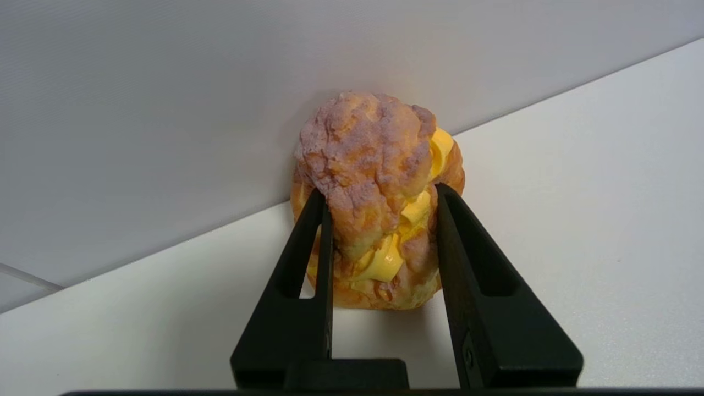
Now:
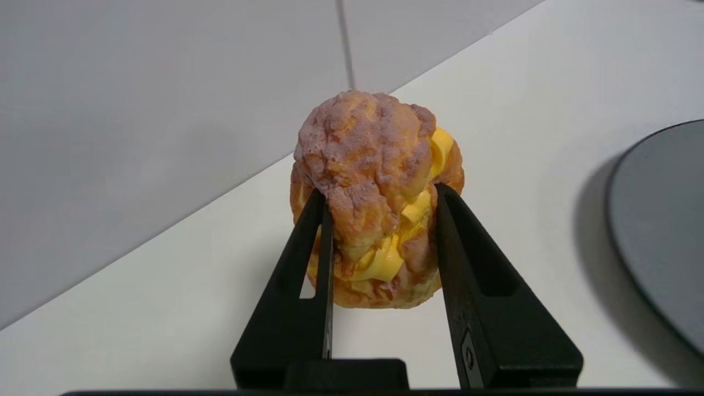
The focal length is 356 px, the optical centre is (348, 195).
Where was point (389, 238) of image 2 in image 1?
moved
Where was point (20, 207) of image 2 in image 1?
[288, 19]
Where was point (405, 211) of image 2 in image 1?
moved
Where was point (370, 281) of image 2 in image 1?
moved
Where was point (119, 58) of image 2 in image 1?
out of view
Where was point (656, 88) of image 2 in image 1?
out of view
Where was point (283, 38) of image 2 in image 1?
out of view
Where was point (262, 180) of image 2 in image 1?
[610, 90]
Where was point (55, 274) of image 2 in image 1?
[276, 173]
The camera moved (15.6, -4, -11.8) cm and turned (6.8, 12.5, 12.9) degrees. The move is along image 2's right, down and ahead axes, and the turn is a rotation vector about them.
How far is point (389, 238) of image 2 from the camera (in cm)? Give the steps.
Same point in image 1: it moved, so can't triangulate
Depth by eye: about 11.1 cm
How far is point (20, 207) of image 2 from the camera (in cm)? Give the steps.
Same point in image 1: (288, 19)
Lens distortion: small
Without the rotation = (288, 19) rotated by (-6.8, -12.5, -12.9) degrees = (174, 85)
Disparity in x = 174 - 20 = 154 px
Pixels from centre = 174 - 348 = -174 px
Depth = (focal length * move right - pixels from centre * move ahead) / disparity = (356 * 15.6 - (-174) * (-11.8)) / 154 = (5553.6 - 2053.2) / 154 = 3500.4 / 154 = 22.7 cm
